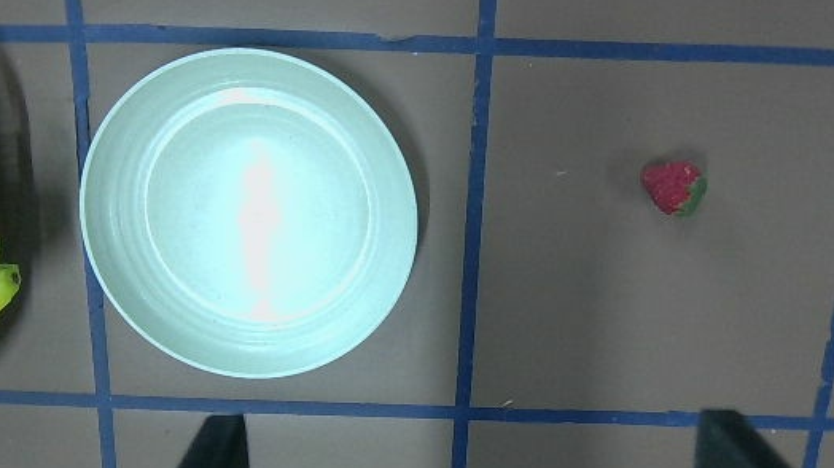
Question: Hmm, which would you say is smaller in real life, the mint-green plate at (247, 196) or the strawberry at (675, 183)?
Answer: The strawberry.

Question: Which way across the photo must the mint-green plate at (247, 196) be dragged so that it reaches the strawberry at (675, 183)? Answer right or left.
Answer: Right.

